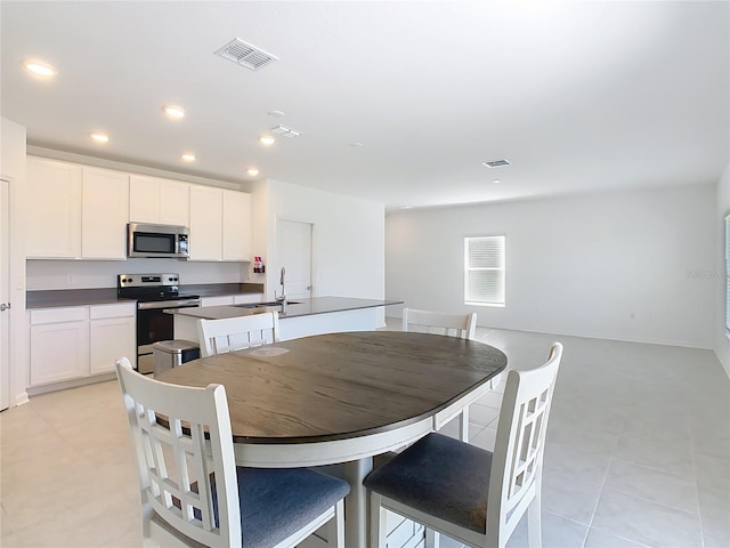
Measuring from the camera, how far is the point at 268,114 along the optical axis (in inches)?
127

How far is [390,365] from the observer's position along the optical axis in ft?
5.54

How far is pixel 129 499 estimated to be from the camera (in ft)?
6.88

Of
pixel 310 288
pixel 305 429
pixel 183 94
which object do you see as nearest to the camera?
pixel 305 429

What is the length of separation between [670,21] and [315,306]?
314 centimetres

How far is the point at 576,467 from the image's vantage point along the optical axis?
96.7 inches

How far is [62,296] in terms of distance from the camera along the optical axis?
4.35m

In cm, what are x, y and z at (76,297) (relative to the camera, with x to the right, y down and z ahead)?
(-334, 27, 444)

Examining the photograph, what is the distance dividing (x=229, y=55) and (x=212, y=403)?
2.19 meters

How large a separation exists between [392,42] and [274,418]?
2066 millimetres

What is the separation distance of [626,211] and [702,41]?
5.05m

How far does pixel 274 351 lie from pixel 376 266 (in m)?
5.77

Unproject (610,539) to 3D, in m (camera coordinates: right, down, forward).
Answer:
(1.16, 1.25, 1.81)

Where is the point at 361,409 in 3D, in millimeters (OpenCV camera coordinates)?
(-12, 417, 1182)

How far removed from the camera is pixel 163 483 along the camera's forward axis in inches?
42.7

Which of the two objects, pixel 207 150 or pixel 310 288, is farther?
pixel 310 288

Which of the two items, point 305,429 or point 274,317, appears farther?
point 274,317

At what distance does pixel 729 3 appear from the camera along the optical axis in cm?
182

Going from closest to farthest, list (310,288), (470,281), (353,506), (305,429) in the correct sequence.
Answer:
(305,429) → (353,506) → (310,288) → (470,281)

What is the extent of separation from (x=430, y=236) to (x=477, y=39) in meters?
6.79

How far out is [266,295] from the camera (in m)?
5.60

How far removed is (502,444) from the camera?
43.0 inches

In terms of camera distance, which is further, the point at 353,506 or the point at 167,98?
the point at 167,98
